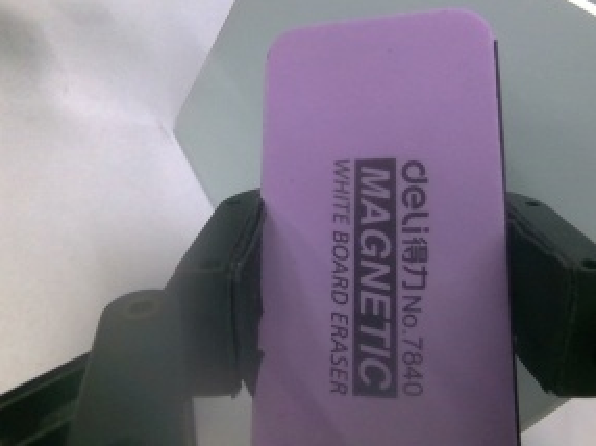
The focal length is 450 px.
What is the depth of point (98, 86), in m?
0.269
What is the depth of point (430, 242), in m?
0.079
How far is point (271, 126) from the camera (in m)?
0.089
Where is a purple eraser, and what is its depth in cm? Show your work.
Position in the image: (388, 374)
Edge pixels: (265, 228), (505, 228)
Size in pixels = 505 - 265 = 240 px
True size ~ 4.3 cm
Depth = focal length * true size / size in pixels = 450 * 4.3 / 240 = 8.1 cm
